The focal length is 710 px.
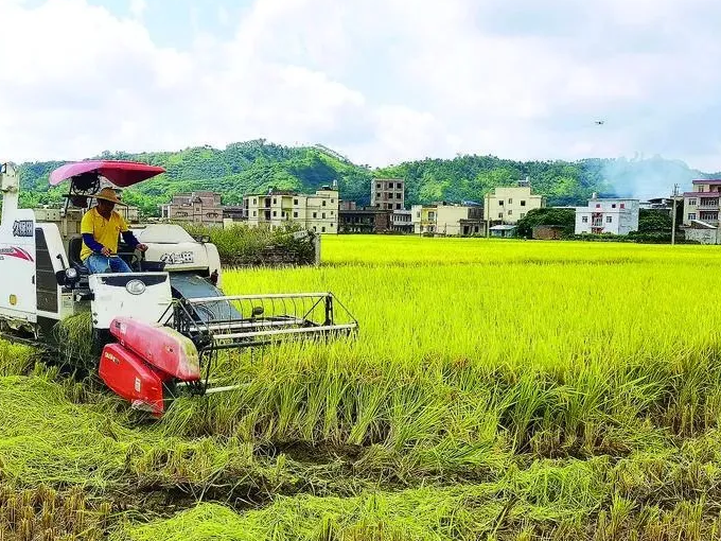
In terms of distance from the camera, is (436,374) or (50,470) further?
(436,374)

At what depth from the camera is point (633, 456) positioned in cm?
421

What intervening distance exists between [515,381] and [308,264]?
12.1 m

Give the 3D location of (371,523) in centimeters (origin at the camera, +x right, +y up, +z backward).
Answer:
(5, -110, -309)

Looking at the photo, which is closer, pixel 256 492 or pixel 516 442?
pixel 256 492

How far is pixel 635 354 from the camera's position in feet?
17.5

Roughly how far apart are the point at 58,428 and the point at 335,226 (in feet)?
212

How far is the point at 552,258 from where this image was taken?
2013 centimetres

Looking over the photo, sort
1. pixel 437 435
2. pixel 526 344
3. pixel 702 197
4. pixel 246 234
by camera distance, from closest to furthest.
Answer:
pixel 437 435 < pixel 526 344 < pixel 246 234 < pixel 702 197

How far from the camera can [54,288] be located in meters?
5.81

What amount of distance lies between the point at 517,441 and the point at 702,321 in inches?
119

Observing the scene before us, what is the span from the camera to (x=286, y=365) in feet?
15.4

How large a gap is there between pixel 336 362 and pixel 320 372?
0.47ft

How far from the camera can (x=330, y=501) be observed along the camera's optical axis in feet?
11.4

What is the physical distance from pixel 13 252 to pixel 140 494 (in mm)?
3749

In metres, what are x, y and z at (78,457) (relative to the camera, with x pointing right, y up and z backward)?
(-1.61, -1.07, -4.04)

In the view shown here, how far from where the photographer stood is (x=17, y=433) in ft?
14.6

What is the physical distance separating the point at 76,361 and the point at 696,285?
875cm

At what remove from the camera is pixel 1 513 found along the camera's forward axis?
3198mm

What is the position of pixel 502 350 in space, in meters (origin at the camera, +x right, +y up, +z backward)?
(1.02, -0.58, -5.13)

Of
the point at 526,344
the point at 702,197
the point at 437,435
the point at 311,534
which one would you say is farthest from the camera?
the point at 702,197

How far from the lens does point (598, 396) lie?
474 cm

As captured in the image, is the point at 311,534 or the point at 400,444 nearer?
the point at 311,534
